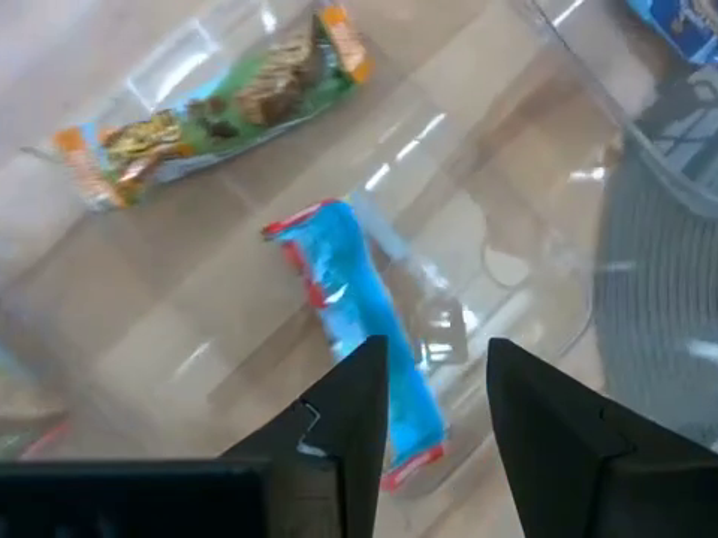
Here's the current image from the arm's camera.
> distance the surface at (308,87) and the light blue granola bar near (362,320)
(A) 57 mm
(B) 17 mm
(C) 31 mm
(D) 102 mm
(D) 102 mm
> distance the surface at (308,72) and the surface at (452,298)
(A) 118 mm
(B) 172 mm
(A) 118 mm
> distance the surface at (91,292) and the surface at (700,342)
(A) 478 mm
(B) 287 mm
(B) 287 mm
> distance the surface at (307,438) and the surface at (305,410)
9 mm
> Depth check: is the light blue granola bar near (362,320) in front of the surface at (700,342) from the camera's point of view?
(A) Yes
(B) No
(A) Yes
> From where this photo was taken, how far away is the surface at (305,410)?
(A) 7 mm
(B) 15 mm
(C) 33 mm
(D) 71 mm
(D) 71 mm
